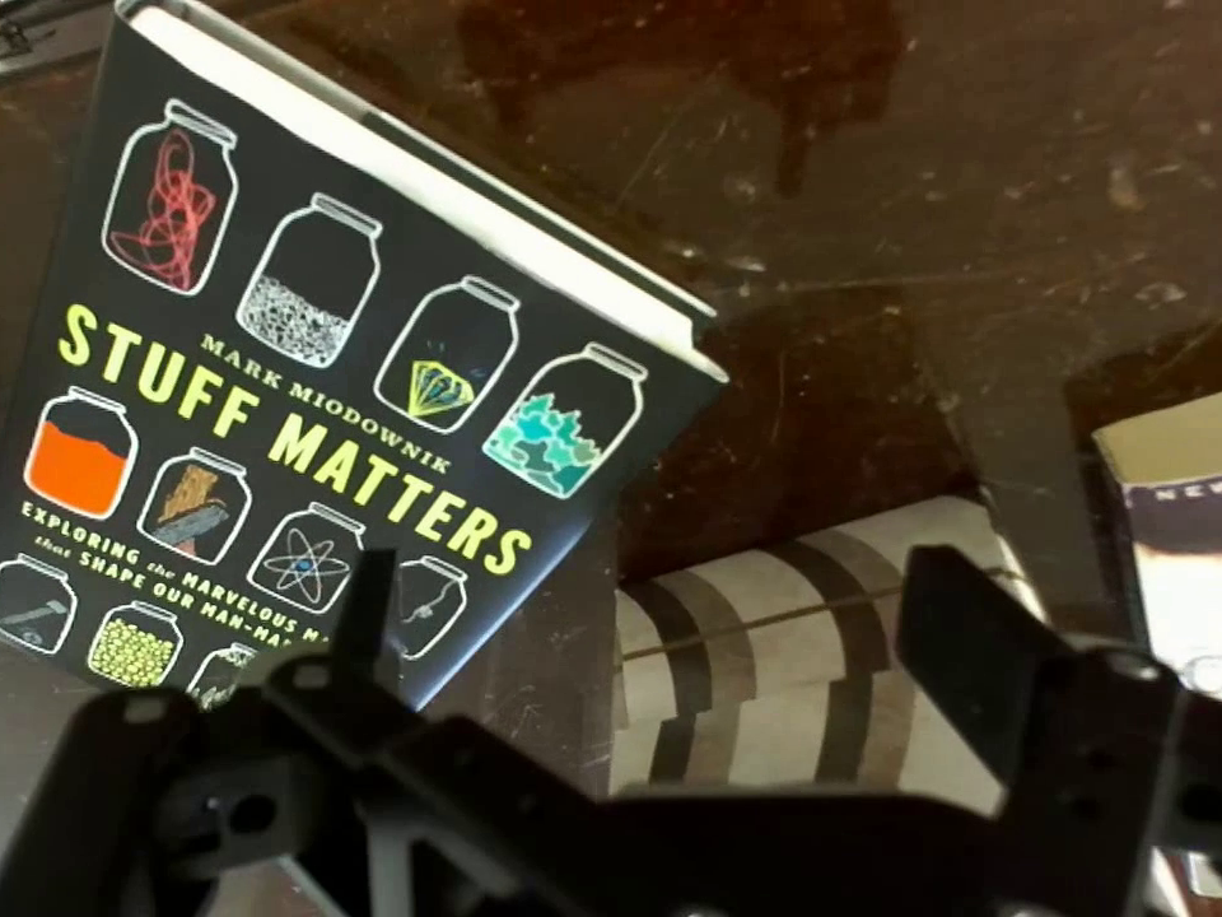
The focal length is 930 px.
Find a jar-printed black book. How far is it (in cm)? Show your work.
Pixel: (353, 364)
Endpoints: (43, 288), (539, 580)
Size in the image = sqrt((539 - 43)^2 + (580 - 288)^2) = 576 px
Actual size ≈ 14.5 cm
Distance from the camera = focal length * actual size / size in the image = 930 * 14.5 / 576 = 23.4 cm
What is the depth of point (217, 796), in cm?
11.0
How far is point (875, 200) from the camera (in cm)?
20.9
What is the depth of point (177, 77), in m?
0.185
